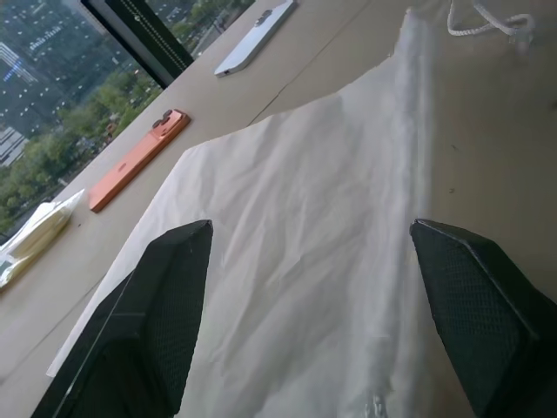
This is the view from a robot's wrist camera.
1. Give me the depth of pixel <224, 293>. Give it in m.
0.162
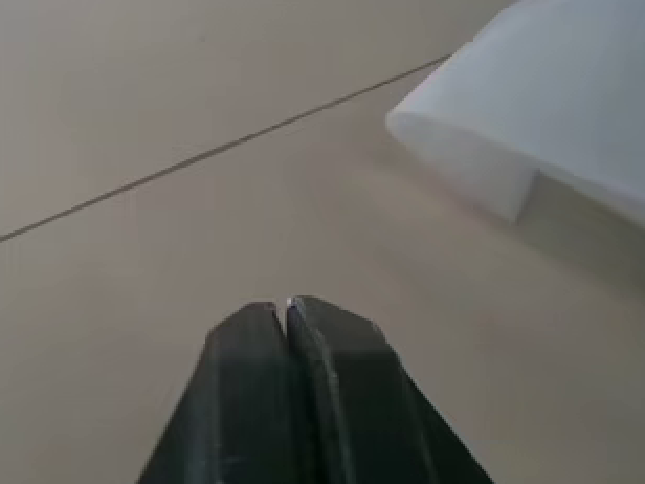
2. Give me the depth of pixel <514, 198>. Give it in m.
0.220
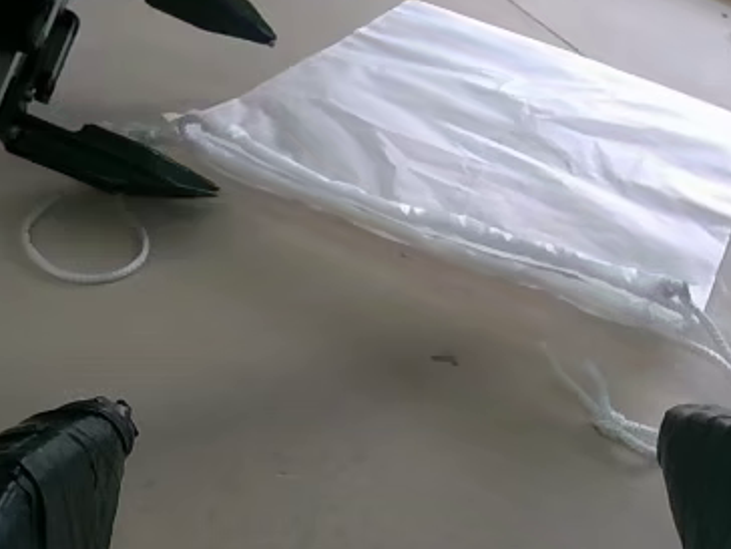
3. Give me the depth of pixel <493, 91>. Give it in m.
0.379
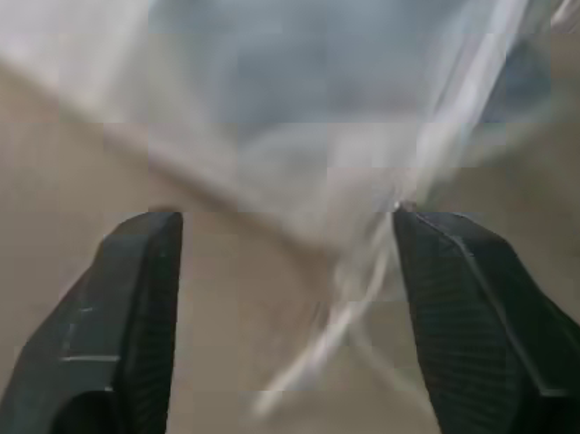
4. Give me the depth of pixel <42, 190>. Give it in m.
0.138
